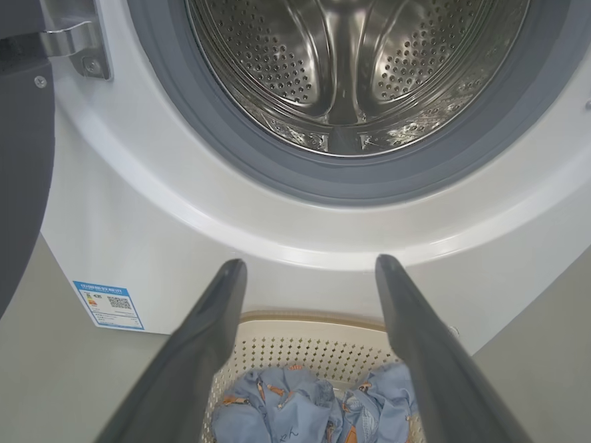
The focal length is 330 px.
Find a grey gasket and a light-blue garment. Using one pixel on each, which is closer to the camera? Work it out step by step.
Grey gasket: at (395, 177), depth ≈ 30.9 cm
Light-blue garment: at (277, 415), depth ≈ 35.9 cm
Comparison: 30.9 < 35.9
Answer: grey gasket
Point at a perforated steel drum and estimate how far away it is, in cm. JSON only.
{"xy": [354, 57], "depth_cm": 52.3}
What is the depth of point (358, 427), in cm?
36.3
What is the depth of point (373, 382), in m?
0.39
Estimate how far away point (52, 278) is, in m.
0.51
